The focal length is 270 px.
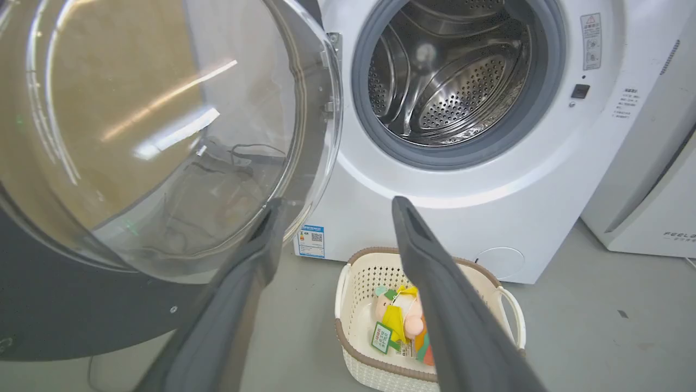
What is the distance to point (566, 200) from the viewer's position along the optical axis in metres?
0.501

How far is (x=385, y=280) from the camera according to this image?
59.6 centimetres

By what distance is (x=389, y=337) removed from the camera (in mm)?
509

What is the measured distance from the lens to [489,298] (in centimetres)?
49.3

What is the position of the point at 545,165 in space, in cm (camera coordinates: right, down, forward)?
(37.5, -4.2, 48.3)

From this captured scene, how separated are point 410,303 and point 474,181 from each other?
27.8 cm

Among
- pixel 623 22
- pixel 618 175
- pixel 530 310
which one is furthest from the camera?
pixel 618 175

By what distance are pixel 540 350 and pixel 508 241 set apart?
0.235m

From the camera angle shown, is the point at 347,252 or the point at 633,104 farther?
the point at 347,252

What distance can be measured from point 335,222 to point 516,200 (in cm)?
38.2

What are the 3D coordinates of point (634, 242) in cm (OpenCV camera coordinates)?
(84.9, 15.7, 72.3)

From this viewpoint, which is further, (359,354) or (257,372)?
(257,372)

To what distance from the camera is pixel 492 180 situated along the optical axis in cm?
52.2

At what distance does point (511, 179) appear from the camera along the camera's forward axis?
51.3 centimetres

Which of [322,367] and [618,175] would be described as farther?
[618,175]

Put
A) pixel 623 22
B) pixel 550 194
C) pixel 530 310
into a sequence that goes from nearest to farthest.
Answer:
pixel 623 22 → pixel 550 194 → pixel 530 310

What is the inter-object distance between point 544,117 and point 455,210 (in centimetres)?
23.1

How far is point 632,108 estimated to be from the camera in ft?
1.299

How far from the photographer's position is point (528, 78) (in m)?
0.436

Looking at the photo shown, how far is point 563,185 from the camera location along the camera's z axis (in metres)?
0.486

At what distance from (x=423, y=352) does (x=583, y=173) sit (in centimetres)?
43.6

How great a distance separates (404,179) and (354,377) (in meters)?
0.377

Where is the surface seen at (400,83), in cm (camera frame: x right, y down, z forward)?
(17.0, -31.8, 80.1)
